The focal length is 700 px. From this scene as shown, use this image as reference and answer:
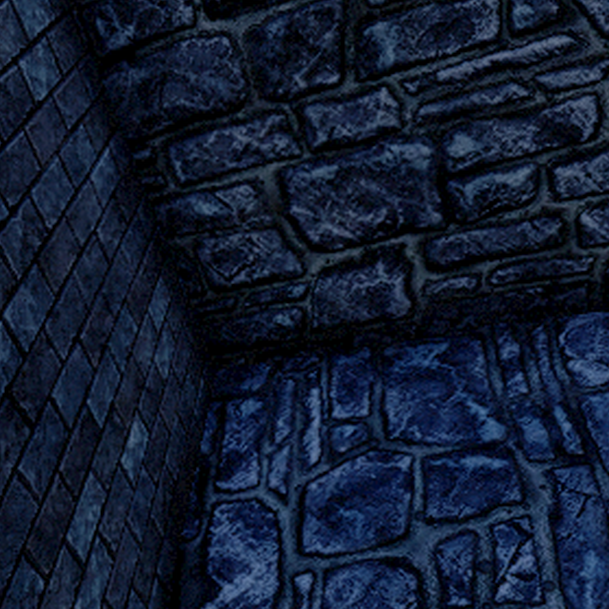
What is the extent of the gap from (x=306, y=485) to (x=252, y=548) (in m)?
0.47

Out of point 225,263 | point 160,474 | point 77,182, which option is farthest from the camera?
point 225,263

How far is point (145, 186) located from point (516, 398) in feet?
7.59

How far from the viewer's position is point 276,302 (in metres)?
4.34

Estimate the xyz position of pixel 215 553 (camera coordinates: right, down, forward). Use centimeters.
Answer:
(-45, 126, 335)

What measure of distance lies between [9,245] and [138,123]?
150cm

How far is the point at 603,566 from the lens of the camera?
2901mm

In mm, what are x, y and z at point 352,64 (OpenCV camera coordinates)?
(200, -1103, 3598)

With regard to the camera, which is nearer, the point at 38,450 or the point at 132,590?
the point at 38,450

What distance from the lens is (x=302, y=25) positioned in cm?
350

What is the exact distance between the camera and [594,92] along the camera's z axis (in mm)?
3660

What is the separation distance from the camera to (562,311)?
432 centimetres

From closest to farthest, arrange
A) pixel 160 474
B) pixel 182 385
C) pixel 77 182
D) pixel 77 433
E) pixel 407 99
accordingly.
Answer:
pixel 77 433, pixel 77 182, pixel 160 474, pixel 407 99, pixel 182 385

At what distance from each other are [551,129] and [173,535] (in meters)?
2.74

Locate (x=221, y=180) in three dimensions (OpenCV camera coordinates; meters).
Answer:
(-0.47, -0.65, 3.92)

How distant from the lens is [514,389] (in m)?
3.89

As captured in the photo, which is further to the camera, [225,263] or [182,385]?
[225,263]

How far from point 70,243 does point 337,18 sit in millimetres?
1619

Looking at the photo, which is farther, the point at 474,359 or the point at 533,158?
the point at 474,359

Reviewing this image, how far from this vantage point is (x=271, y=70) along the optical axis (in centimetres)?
362

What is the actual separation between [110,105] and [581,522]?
3.00 m

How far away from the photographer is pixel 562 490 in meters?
3.26

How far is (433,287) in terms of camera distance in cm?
426
